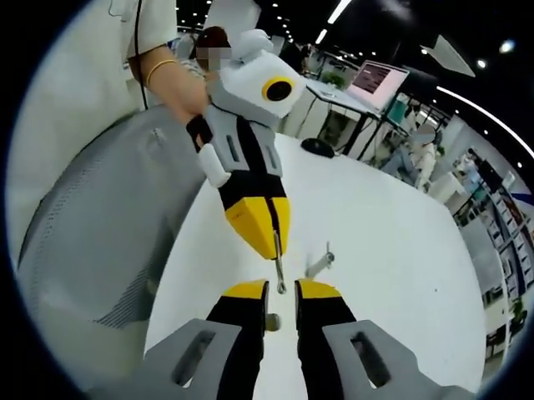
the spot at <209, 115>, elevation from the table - 18.1 cm
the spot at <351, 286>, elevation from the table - 0.0 cm
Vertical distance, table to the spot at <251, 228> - 13.4 cm
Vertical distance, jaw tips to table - 10.5 cm
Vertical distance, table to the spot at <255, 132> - 16.1 cm
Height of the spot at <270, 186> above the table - 13.9 cm
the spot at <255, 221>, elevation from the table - 14.0 cm
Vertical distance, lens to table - 23.3 cm
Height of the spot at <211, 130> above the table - 17.2 cm
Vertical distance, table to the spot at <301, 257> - 0.0 cm
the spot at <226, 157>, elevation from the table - 16.2 cm
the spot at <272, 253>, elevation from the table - 12.4 cm
